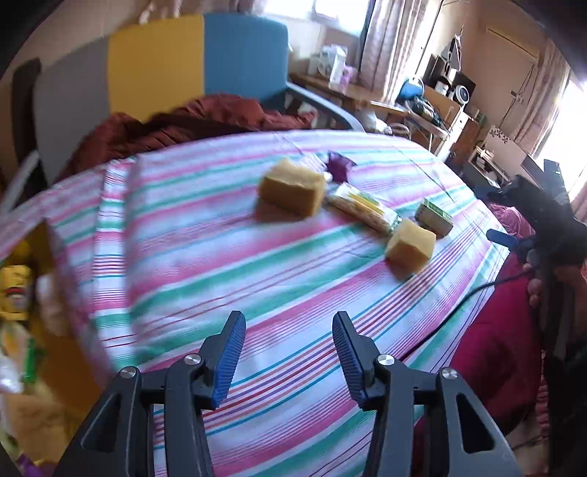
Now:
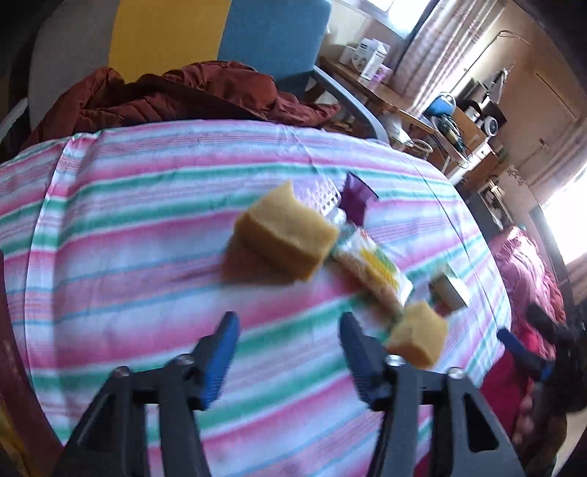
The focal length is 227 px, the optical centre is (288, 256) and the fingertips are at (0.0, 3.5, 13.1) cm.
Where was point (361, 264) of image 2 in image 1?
[350, 202]
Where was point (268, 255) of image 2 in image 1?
[283, 202]
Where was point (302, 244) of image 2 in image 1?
[303, 184]
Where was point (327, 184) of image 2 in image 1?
[315, 160]
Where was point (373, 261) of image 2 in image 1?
[358, 199]
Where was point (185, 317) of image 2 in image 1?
[236, 244]
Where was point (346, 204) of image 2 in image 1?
[331, 170]
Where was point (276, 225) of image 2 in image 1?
[283, 178]
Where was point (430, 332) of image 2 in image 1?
[419, 236]
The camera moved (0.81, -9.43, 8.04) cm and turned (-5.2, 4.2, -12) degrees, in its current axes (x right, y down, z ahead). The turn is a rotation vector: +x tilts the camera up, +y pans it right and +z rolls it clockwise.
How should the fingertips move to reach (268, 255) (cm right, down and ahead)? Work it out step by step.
Match in image 1: (283, 202)
Lens distortion: small
With the camera's turn undone = (283, 202) rotated by (5.2, -4.2, 12) degrees = (280, 178)
Parallax in y = 178 − 255 = -77 px
Pixels from centre = 178 − 256 = -78 px
Depth = (focal length × move down − pixels from centre × move ahead) / parallax = (227 × (-9.43) − (-78) × 8.04) / (-77) = (-2140.61 − (-627.12)) / (-77) = -1513.49 / (-77) = 19.7 cm
Right of the camera = (x − centre x) × depth / focal length = (268 − 288) × 19.7 / 227 = -1.7 cm
Down from the camera = (y − centre y) × depth / focal length = (255 − 256) × 19.7 / 227 = -0.1 cm
Offset = (right, down, depth) − fingertips = (-1.7, -0.1, 19.7) − (0.0, 3.5, 13.1) = (-1.7, -3.6, 6.6) cm
Between the fingers? no
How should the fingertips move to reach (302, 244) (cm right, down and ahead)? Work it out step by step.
Match in image 1: (303, 184)
Lens distortion: small
With the camera's turn undone = (303, 184) rotated by (5.2, -4.2, 12) degrees = (304, 164)
Parallax in y = 164 − 244 = -80 px
Pixels from centre = 164 − 256 = -92 px
Depth = (focal length × move down − pixels from centre × move ahead) / parallax = (227 × (-9.43) − (-92) × 8.04) / (-80) = (-2140.61 − (-739.68)) / (-80) = -1400.93 / (-80) = 17.5 cm
Right of the camera = (x − centre x) × depth / focal length = (302 − 288) × 17.5 / 227 = 1.1 cm
Down from the camera = (y − centre y) × depth / focal length = (244 − 256) × 17.5 / 227 = -0.9 cm
Offset = (right, down, depth) − fingertips = (1.1, -0.9, 17.5) − (0.0, 3.5, 13.1) = (1.1, -4.4, 4.4) cm
Between the fingers? no
